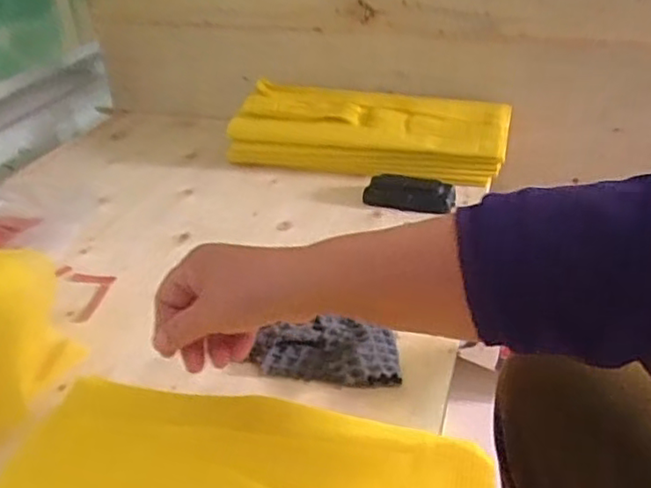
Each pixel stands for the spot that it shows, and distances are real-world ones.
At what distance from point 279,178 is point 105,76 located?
0.456 meters

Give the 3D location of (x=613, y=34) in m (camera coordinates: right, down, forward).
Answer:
(0.398, -0.290, 0.815)

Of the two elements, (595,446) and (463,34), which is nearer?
(595,446)

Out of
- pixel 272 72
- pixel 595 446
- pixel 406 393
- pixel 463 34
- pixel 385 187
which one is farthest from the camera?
pixel 272 72

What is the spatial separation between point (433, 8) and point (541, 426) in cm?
62.5

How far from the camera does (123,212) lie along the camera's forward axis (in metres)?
0.821

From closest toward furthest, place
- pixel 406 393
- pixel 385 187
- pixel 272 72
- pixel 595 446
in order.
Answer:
pixel 595 446, pixel 406 393, pixel 385 187, pixel 272 72

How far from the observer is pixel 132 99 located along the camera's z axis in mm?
1127

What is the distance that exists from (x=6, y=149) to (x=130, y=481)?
764mm

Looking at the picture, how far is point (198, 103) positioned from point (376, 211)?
0.449m

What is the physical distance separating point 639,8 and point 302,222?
21.24 inches

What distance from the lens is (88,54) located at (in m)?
1.092

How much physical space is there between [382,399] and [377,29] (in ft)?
1.911

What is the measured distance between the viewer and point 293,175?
2.855ft

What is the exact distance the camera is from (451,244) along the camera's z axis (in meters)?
0.380

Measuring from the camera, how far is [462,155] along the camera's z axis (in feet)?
2.618

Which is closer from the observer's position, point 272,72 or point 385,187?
point 385,187

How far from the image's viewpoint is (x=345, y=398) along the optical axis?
526 millimetres

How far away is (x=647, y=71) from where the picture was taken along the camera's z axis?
0.822 meters

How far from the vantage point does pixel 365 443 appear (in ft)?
1.406

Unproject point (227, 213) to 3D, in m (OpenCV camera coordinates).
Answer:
(-0.118, -0.039, 0.799)

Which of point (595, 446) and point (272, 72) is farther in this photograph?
point (272, 72)

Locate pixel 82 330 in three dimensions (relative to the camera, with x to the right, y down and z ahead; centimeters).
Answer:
(-22.7, 7.9, 64.2)
